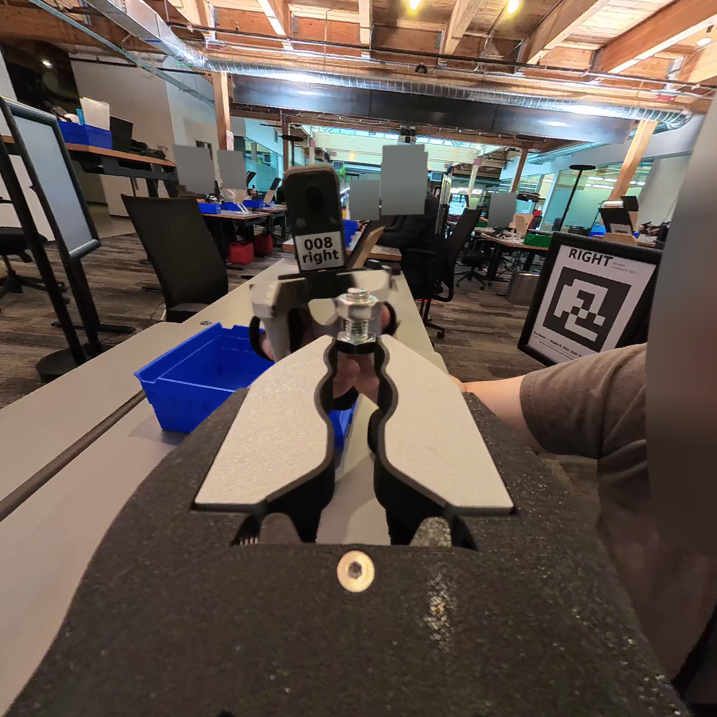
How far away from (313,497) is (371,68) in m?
6.341

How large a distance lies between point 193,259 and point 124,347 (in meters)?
0.880

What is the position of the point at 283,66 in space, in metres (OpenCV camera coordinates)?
(-1.135, -4.408, 4.586)

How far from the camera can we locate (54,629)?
251mm

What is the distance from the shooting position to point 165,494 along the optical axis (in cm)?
6.4

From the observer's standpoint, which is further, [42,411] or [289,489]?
[42,411]

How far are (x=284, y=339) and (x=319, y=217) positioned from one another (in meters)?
0.129

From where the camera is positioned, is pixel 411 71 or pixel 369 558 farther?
pixel 411 71

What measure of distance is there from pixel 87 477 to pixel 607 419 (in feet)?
1.994

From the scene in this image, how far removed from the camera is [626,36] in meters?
4.065

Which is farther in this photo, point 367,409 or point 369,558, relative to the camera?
point 367,409

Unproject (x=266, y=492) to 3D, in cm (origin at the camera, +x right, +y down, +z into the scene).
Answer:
(-2.0, 2.9, 6.5)

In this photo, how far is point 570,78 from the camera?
14.542 feet

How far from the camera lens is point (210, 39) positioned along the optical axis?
177.56 inches

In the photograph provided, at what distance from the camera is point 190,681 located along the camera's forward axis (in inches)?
1.52

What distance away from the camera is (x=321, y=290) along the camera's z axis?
0.762ft

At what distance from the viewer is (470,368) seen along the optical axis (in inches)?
91.61

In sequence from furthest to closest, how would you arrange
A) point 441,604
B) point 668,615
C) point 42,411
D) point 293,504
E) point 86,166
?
point 86,166, point 42,411, point 668,615, point 293,504, point 441,604

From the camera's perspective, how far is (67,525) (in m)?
0.325

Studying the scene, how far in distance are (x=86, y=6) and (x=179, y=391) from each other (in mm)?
6688

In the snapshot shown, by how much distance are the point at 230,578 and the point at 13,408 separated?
67.1 centimetres

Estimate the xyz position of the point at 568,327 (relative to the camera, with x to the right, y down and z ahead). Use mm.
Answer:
(497, -75, 719)

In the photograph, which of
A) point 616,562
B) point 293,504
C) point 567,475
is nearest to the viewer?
point 293,504
